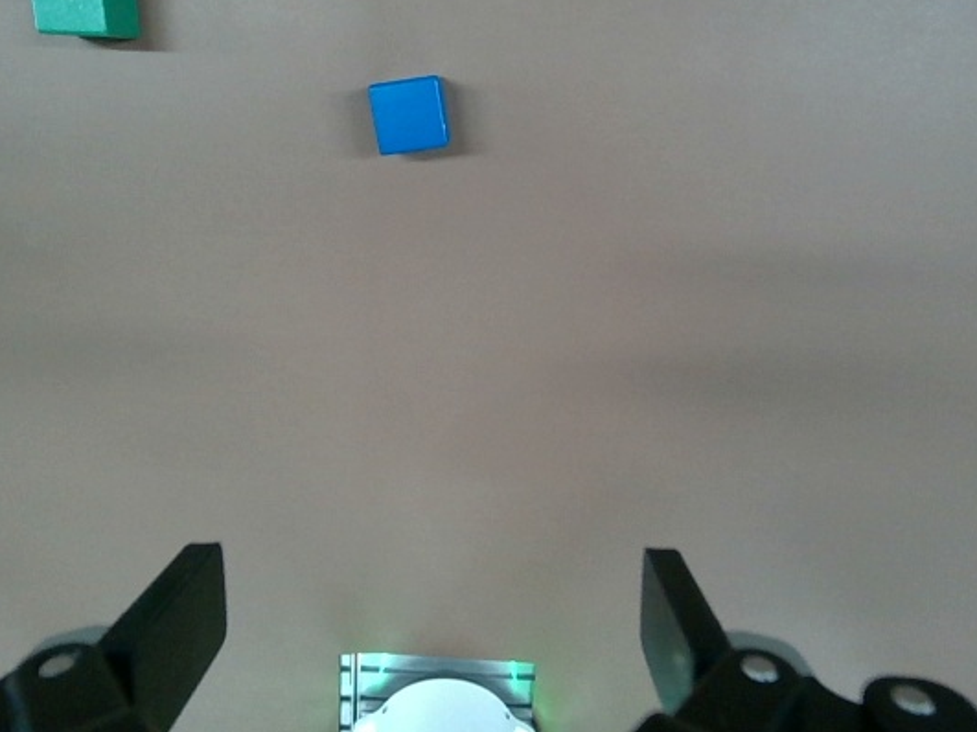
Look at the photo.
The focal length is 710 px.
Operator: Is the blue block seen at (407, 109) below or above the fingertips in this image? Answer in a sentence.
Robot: In the image, the blue block seen at (407, 109) is above the fingertips.
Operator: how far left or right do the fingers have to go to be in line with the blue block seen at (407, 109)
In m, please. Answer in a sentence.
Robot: The left/right gap between the gripper fingers and the blue block seen at (407, 109) measures 0.042 meters left.
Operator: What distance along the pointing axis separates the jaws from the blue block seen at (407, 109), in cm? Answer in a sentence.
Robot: The forward offset of the blue block seen at (407, 109) from the gripper's fingertips along the tool axis is 35.5 centimeters.
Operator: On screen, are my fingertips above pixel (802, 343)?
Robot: No.
